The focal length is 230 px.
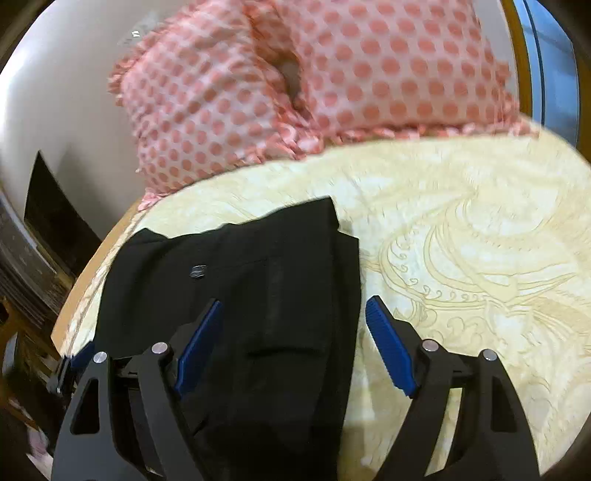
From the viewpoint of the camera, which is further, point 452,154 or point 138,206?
point 138,206

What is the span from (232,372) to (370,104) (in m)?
0.370

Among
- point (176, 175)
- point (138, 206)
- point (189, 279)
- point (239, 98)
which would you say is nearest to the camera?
point (189, 279)

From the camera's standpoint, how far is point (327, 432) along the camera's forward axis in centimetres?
8.3

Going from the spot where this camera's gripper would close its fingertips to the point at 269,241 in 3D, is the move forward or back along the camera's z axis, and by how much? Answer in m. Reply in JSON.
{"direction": "forward", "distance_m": 0.049}

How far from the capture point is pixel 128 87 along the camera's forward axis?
0.363 meters

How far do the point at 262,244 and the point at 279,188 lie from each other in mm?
143

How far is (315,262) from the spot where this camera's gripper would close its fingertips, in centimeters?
3.3

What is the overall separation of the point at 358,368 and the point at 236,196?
29.0cm

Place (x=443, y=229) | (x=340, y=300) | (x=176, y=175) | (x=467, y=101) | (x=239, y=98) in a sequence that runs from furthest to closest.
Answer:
1. (x=176, y=175)
2. (x=239, y=98)
3. (x=467, y=101)
4. (x=443, y=229)
5. (x=340, y=300)

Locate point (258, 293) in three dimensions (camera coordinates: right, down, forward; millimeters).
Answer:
(-25, 35, 151)

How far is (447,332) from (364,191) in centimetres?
16.8

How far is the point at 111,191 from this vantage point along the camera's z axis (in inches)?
28.13

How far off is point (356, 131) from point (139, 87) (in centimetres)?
51.0

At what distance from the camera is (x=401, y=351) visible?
70 millimetres

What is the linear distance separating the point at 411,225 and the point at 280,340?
0.141 metres

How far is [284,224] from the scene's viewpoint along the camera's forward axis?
7.29 inches

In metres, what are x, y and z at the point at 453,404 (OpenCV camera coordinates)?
(0.086, 0.088, 0.076)

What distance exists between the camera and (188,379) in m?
0.062

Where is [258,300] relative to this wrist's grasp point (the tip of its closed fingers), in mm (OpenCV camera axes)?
(-25, 3, 17)

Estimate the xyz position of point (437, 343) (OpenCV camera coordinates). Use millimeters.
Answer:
(55, 39, 68)

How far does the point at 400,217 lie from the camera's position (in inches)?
7.45

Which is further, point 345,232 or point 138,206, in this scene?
point 138,206

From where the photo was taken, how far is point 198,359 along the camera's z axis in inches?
2.99

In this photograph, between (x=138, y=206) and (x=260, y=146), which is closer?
(x=260, y=146)

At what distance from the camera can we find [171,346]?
0.070 m

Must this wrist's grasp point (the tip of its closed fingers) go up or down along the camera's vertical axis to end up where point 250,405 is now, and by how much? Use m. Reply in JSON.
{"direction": "down", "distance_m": 0.053}
